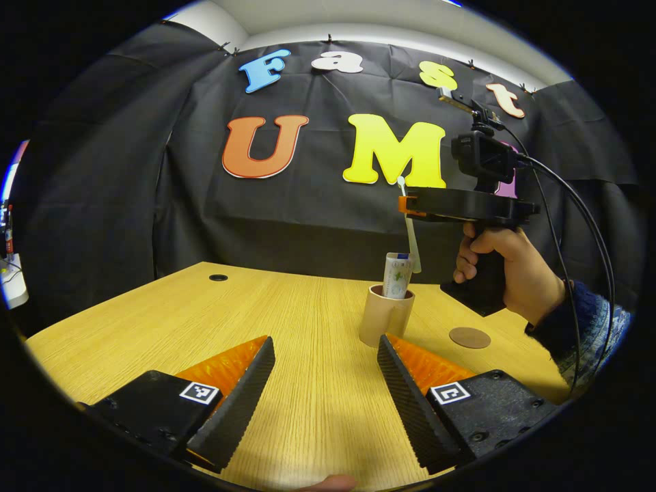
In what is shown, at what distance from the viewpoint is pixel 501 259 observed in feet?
0.52

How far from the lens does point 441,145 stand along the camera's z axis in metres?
0.58

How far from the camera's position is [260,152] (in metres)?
0.62

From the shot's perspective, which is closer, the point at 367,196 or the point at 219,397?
the point at 219,397

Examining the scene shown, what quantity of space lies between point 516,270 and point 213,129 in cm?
89.4

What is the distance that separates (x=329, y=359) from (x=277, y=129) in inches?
28.90

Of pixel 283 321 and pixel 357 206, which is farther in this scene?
pixel 357 206

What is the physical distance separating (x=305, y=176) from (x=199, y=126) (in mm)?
483

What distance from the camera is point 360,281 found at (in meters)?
0.61

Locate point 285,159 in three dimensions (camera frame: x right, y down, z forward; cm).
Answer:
(-13.3, -30.6, 62.4)

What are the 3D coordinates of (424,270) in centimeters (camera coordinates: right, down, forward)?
(30.3, 8.6, 63.9)

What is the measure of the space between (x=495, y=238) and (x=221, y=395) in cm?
22.3

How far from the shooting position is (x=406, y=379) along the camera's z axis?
3.28 inches

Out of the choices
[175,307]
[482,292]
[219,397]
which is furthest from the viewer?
[175,307]

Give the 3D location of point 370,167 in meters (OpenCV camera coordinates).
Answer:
(0.125, -0.268, 0.610)

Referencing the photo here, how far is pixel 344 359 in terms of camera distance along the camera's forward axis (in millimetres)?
248

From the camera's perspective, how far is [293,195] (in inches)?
24.63

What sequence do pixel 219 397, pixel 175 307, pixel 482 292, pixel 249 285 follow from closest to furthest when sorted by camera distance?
pixel 219 397 → pixel 482 292 → pixel 175 307 → pixel 249 285

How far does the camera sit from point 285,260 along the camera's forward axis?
0.65 m

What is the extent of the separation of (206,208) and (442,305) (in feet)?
2.50

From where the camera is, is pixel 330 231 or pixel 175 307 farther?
pixel 330 231

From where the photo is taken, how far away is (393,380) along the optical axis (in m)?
0.10

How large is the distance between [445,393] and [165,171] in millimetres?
902
